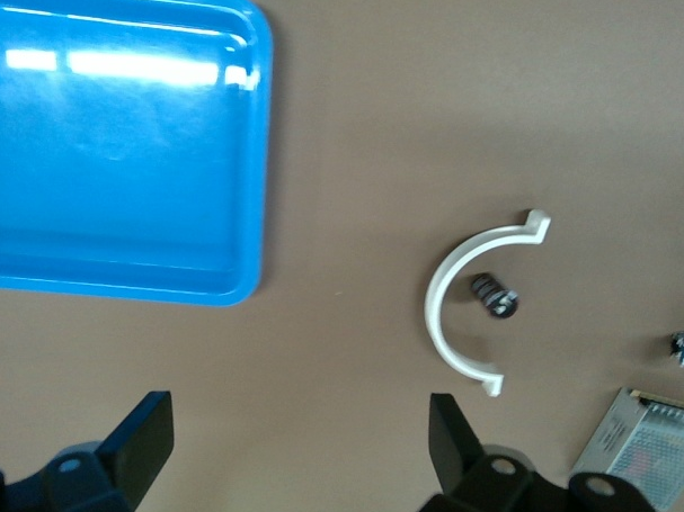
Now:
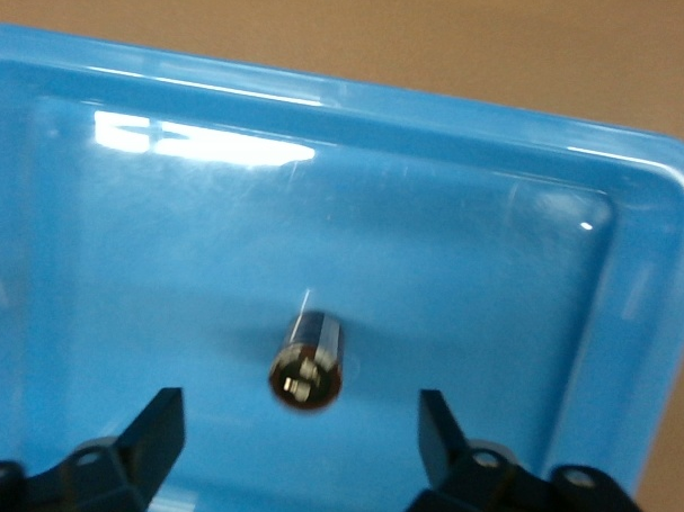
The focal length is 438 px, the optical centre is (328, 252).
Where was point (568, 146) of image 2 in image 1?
[179, 0]
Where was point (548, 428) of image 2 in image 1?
[236, 176]
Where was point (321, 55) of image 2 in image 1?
out of view
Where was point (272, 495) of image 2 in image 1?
[92, 236]
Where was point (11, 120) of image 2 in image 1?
out of view
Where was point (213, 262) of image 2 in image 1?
[24, 93]
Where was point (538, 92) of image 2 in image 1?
out of view
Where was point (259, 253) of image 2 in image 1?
[50, 85]
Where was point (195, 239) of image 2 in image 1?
[10, 78]
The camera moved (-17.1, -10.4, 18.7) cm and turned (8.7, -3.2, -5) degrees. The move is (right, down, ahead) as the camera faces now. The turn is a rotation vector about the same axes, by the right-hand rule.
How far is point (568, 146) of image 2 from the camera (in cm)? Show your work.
Match in image 1: (179, 0)
Lens distortion: small
Without the rotation = (179, 0) rotated by (-8.7, 3.2, 5) degrees = (233, 75)
Parallax in x = 233 - 568 = -335 px
Pixels from centre = 233 - 328 = -95 px
Depth = (focal length × move right - pixels from centre × move ahead) / parallax = (438 × (-17.1) - (-95) × 18.7) / (-335) = (-7489.8 - (-1776.5)) / (-335) = -5713.3 / (-335) = 17.1 cm
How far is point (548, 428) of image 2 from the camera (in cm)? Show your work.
Match in image 1: (236, 176)
Lens distortion: small
Without the rotation = (236, 176) rotated by (-8.7, 3.2, 5) degrees = (266, 237)
Parallax in x = 266 - 548 = -282 px
Pixels from centre = 266 - 328 = -62 px
Depth = (focal length × move right - pixels from centre × move ahead) / parallax = (438 × (-17.1) - (-62) × 18.7) / (-282) = (-7489.8 - (-1159.4)) / (-282) = -6330.4 / (-282) = 22.4 cm
